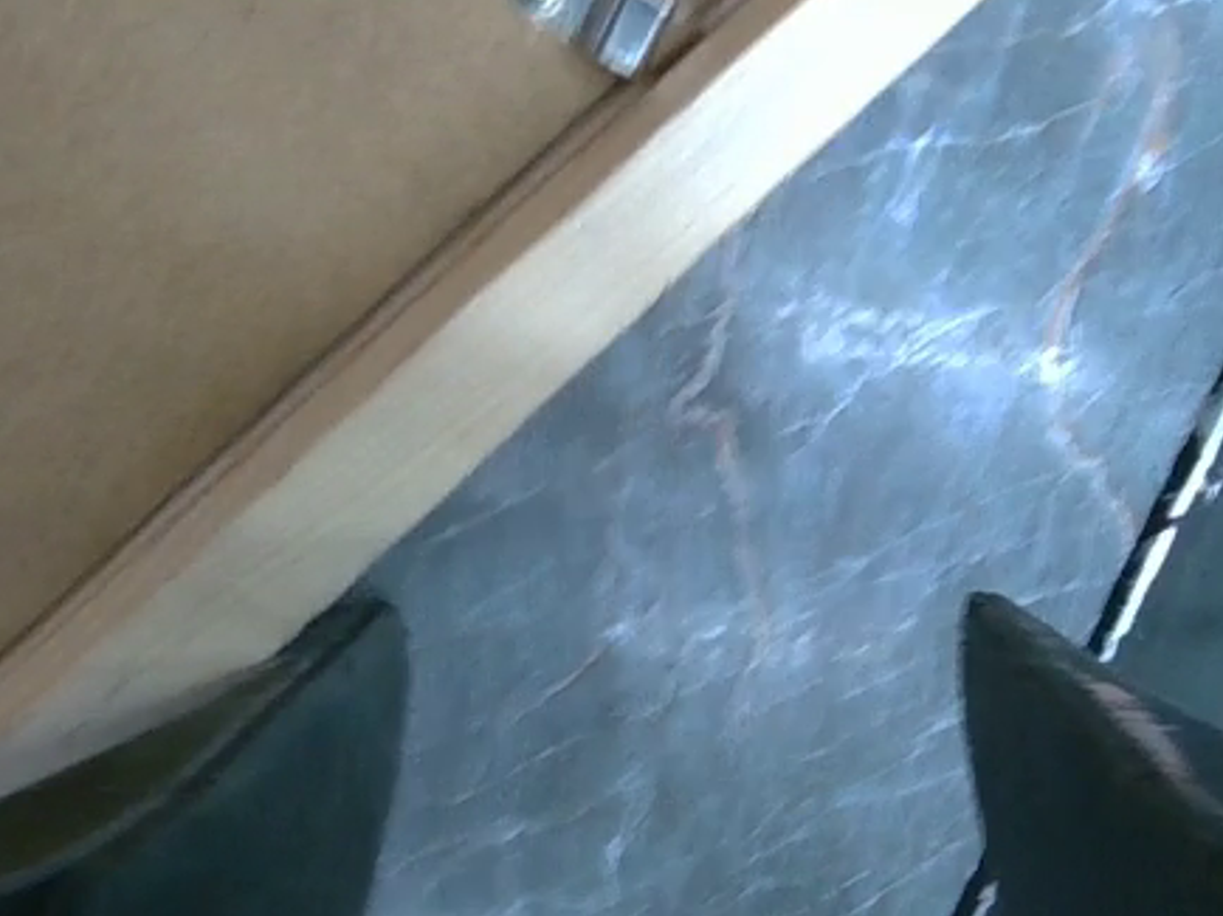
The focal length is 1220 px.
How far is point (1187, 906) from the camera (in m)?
0.08
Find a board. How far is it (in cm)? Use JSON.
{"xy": [342, 466], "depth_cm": 12.3}
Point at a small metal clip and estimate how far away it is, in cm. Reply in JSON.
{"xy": [593, 1], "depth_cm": 12.3}
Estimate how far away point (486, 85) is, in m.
0.12
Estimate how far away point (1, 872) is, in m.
0.07
